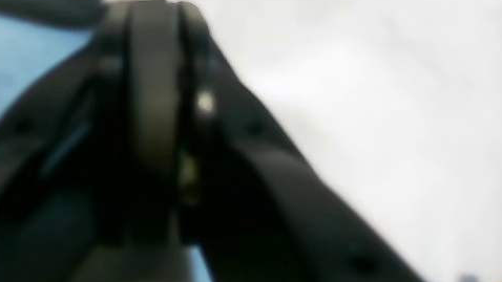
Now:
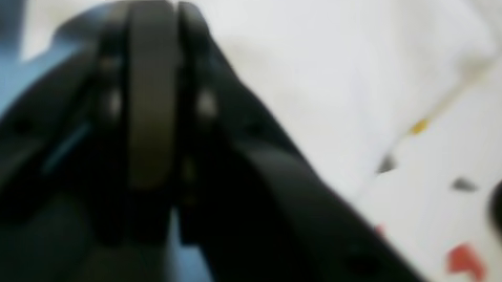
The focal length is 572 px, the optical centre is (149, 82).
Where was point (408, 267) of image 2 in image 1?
on the gripper
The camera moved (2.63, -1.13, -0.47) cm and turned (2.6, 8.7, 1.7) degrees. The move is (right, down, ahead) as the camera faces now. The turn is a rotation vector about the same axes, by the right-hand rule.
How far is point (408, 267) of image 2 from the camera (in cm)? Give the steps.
In image 1: it moves with the camera, so can't triangulate
Depth by eye ≈ 6.3 cm
